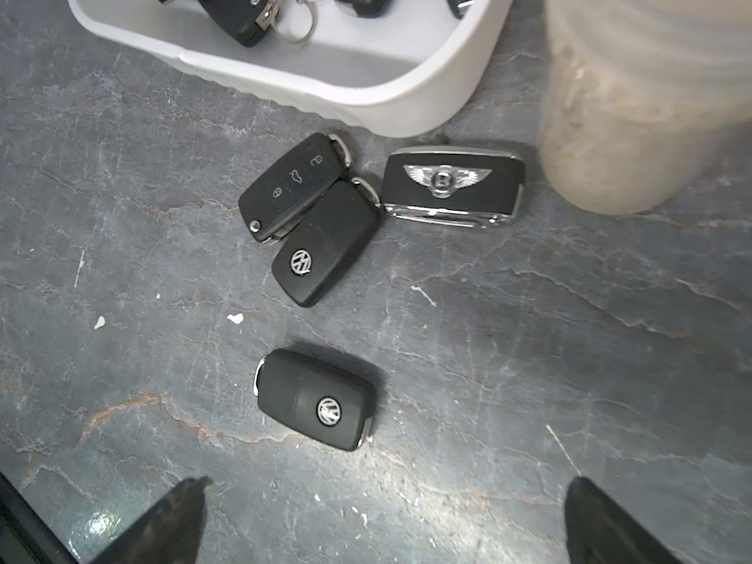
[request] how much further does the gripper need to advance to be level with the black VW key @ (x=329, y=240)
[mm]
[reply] Still 123 millimetres.
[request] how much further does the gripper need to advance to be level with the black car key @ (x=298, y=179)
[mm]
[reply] Still 144 millimetres.
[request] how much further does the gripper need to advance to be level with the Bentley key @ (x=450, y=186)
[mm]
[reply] Still 114 millimetres.
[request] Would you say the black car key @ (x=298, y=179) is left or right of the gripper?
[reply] Left, judging by the image.
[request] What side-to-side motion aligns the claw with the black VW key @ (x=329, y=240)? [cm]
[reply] My estimate is 3.1 centimetres left.
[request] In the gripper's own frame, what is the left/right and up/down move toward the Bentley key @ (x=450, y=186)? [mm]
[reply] Move 28 millimetres right and 37 millimetres up.
